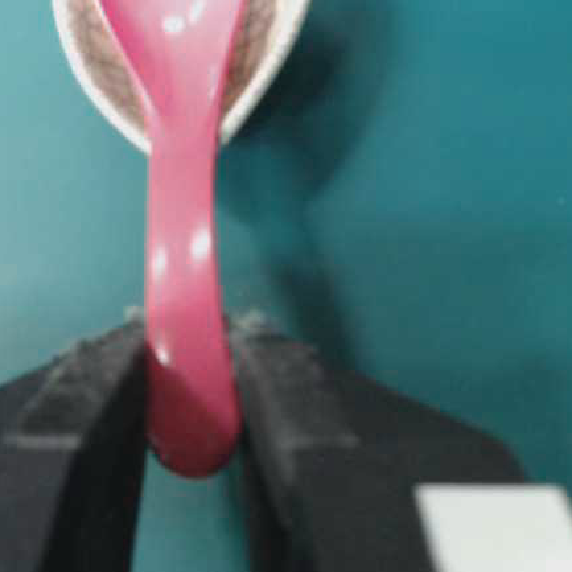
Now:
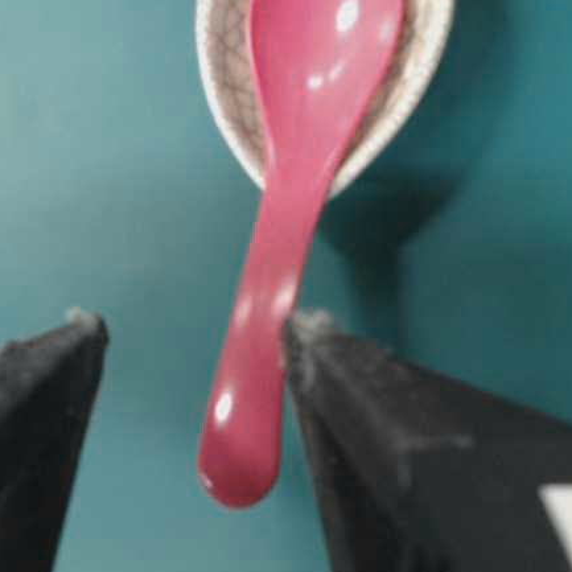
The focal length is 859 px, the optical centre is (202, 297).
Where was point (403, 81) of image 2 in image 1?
[278, 21]
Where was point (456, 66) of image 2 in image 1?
[334, 15]
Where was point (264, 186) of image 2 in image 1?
[149, 146]
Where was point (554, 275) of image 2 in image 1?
[476, 199]
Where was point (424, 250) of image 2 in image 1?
[334, 199]
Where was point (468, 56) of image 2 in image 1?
[344, 3]
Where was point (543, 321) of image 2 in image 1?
[475, 248]
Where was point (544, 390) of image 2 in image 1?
[491, 320]
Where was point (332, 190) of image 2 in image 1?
[220, 136]
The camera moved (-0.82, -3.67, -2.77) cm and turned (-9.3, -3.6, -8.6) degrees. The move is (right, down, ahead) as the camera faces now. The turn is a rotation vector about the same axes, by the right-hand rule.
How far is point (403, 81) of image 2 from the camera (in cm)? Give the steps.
Same point in image 1: (278, 21)
Lens distortion: small
Without the rotation = (278, 21) rotated by (9.3, 3.6, 8.6) degrees = (395, -125)
Parallax in y = -125 - 81 = -206 px
Pixels from centre = -125 - 297 = -422 px
Depth = (focal length * move down - pixels from centre * move ahead) / parallax = (859 * (-3.67) - (-422) * (-2.77)) / (-206) = (-3152.53 - 1168.94) / (-206) = -4321.47 / (-206) = 21.0 cm
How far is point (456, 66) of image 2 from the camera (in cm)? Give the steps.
Same point in image 1: (334, 15)
Lens distortion: small
Without the rotation = (334, 15) rotated by (9.3, 3.6, 8.6) degrees = (456, -125)
Parallax in y = -125 - 66 = -191 px
Pixels from centre = -125 - 297 = -422 px
Depth = (focal length * move down - pixels from centre * move ahead) / parallax = (859 * (-3.67) - (-422) * (-2.77)) / (-191) = (-3152.53 - 1168.94) / (-191) = -4321.47 / (-191) = 22.6 cm
